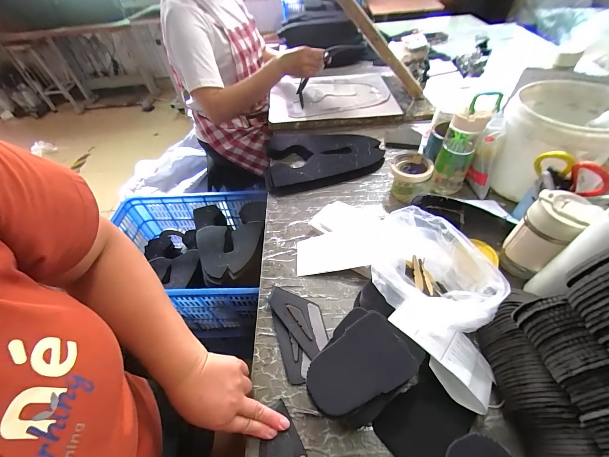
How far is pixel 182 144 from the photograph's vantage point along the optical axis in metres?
1.900

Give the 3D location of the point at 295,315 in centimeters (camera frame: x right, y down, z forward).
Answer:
(-1.6, 15.2, 47.0)

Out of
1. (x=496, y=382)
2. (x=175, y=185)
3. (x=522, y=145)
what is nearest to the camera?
(x=496, y=382)

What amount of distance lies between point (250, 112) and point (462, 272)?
86.2 cm

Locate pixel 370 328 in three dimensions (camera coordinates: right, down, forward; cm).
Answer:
(9.5, 14.5, 39.1)

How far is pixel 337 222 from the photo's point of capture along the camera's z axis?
585mm

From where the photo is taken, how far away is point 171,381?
0.342m

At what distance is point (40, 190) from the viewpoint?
0.227m

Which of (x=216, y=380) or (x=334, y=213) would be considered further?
(x=334, y=213)

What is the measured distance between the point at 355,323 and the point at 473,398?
0.173 meters

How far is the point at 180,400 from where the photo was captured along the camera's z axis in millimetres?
340

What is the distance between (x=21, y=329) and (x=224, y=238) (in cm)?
71.4

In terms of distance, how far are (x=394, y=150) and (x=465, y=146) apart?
22.9 cm

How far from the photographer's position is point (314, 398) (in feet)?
1.114

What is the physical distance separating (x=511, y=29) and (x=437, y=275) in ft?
5.347

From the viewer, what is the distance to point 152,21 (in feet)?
6.534

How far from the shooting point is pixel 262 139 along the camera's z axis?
3.344ft

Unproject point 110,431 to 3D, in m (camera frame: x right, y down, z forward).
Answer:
(-0.153, 0.160, 0.213)

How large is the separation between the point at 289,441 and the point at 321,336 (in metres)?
0.146

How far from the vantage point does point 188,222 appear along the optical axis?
42.86 inches

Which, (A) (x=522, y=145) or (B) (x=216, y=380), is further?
(A) (x=522, y=145)

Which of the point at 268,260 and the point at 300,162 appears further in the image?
the point at 300,162

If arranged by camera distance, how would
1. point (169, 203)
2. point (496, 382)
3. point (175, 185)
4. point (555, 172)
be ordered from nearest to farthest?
point (496, 382)
point (555, 172)
point (169, 203)
point (175, 185)
